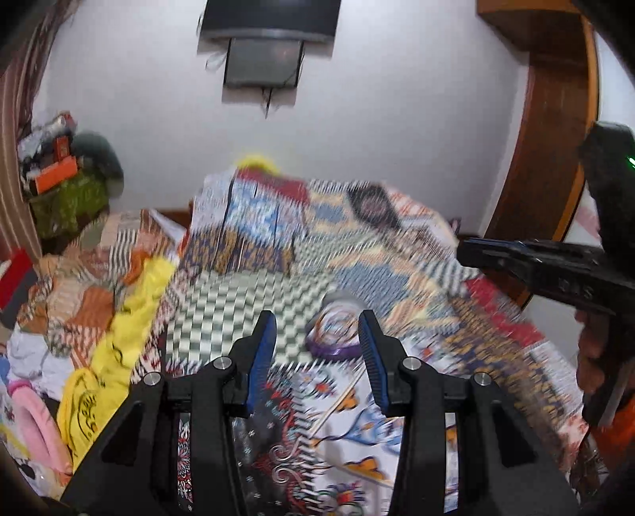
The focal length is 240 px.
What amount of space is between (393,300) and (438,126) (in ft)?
5.17

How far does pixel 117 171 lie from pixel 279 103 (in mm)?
1078

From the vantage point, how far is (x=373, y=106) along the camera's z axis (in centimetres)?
125.4

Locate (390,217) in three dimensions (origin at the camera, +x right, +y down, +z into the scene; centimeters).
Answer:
(23.2, -12.3, 75.9)

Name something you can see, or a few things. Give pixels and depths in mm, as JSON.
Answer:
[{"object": "yellow cloth", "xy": [119, 330], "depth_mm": 292}, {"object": "bed", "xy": [397, 254], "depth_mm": 485}, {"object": "purple box", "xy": [336, 350], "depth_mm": 283}, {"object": "dark screen", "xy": [262, 64], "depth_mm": 950}]

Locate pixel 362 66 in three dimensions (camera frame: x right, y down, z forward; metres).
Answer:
(0.258, -1.108, 1.095)

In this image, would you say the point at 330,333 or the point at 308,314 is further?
the point at 308,314

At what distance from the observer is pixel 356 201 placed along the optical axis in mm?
825

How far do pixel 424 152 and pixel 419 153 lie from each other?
1.79 inches

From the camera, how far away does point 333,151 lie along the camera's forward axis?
1.39m

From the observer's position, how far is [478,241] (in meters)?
0.13

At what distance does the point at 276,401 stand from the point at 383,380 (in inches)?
8.05

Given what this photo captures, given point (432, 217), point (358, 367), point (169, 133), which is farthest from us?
point (169, 133)

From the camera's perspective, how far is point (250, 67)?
94.8 centimetres

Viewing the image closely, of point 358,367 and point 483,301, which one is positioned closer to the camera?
point 358,367

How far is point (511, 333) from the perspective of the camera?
30.7 centimetres

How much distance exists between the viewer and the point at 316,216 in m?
0.71

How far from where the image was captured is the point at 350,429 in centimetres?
20.4
